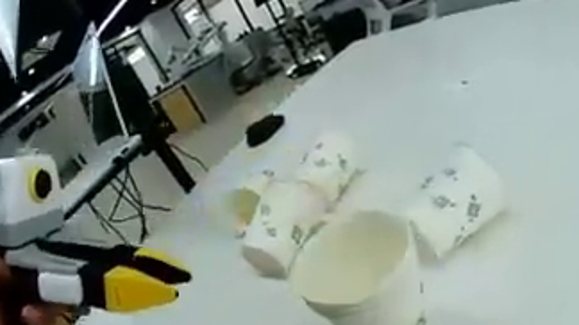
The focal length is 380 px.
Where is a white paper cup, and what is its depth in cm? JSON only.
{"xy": [458, 199], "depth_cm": 29.2}
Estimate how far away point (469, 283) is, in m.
0.273
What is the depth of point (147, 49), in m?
5.265
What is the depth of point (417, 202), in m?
0.303
